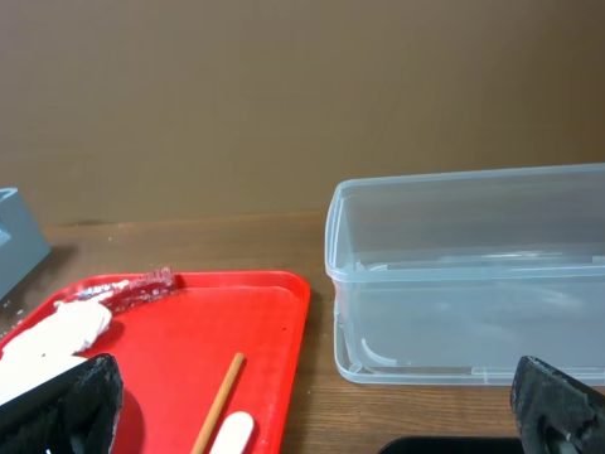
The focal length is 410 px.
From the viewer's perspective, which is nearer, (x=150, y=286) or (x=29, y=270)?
(x=150, y=286)

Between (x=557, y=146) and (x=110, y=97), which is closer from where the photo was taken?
(x=557, y=146)

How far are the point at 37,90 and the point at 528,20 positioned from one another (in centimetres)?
67.0

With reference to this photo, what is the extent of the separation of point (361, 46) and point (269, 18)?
0.12 metres

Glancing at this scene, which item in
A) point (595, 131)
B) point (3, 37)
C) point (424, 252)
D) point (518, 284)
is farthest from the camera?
point (3, 37)

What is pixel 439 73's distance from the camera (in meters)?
0.51

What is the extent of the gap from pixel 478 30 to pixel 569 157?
21.2 centimetres

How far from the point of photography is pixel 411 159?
22.51 inches

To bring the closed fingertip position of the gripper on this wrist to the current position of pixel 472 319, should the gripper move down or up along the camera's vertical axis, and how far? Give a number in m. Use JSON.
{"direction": "down", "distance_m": 0.033}

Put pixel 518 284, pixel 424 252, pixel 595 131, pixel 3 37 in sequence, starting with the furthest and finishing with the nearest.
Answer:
1. pixel 3 37
2. pixel 595 131
3. pixel 424 252
4. pixel 518 284

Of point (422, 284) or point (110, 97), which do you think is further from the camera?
point (110, 97)

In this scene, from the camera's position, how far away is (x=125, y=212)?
681 mm

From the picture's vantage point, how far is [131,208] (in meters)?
0.68

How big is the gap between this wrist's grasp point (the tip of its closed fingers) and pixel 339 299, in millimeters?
209

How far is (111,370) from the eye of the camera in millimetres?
93

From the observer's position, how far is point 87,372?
8.3 centimetres

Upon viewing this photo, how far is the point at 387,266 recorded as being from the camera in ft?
1.50

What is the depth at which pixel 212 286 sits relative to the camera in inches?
18.43

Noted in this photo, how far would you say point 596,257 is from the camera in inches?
16.41

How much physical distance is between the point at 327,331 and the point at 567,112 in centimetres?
42.2

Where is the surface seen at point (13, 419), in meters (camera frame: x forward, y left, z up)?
(0.065, 0.045, -0.030)

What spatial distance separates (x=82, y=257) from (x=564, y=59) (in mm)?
682

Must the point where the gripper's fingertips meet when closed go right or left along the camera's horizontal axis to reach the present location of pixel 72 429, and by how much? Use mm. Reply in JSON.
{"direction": "left", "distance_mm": 47}

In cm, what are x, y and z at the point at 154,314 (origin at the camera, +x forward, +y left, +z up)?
(43.7, 15.6, -9.3)

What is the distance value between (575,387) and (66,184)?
2.450 ft

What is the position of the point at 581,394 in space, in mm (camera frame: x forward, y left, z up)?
(71, -50, -30)

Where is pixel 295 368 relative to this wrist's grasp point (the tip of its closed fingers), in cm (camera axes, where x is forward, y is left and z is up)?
(23.5, 0.8, -8.0)
